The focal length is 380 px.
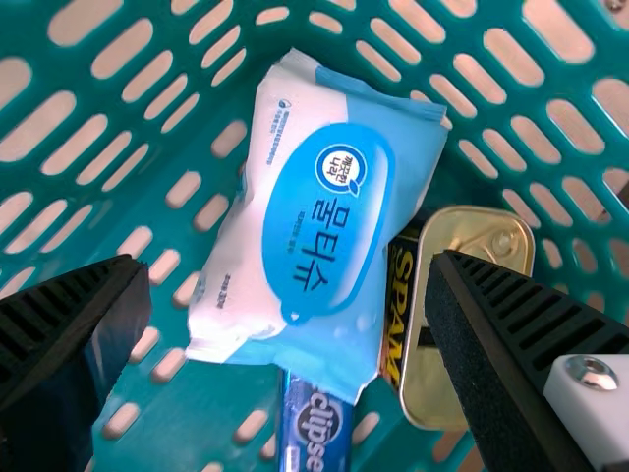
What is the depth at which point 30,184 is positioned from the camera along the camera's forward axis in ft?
0.389

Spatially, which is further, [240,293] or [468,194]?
[468,194]

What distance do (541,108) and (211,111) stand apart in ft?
0.457

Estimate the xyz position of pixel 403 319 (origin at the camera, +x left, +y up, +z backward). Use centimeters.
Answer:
(-4.0, -4.0, -17.2)

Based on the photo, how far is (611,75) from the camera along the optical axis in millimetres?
112

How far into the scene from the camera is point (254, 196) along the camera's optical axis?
15.2 centimetres

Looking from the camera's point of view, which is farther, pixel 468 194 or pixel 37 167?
pixel 468 194

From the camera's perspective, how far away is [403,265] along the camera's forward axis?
17.7 centimetres

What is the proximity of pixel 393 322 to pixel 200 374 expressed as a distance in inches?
4.09

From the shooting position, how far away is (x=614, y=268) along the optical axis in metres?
0.165

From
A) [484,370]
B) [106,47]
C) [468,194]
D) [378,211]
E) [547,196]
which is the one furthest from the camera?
[468,194]

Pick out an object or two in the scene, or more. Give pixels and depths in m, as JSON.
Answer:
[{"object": "rectangular tin", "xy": [427, 383], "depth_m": 0.170}, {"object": "wet wipes pack", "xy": [314, 217], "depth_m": 0.149}, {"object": "blue packet", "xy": [314, 428], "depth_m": 0.187}]

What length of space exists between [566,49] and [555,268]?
121 mm

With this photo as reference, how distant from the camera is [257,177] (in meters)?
0.152

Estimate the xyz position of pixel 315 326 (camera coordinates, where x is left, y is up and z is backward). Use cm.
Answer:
(-0.1, -3.8, -15.2)

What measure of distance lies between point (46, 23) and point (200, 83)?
2.98 inches

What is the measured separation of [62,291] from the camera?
0.303ft

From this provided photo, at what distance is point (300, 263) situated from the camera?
149 mm
